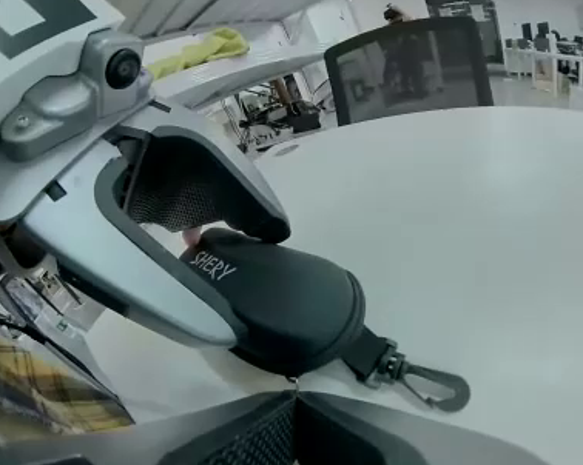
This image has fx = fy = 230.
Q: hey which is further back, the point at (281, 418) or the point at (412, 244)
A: the point at (412, 244)
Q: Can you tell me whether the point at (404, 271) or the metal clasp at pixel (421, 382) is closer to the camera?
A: the metal clasp at pixel (421, 382)
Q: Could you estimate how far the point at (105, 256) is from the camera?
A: 2.6 inches
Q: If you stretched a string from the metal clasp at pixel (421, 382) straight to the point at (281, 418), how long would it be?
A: 2.8 inches
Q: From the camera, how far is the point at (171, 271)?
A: 3.1 inches
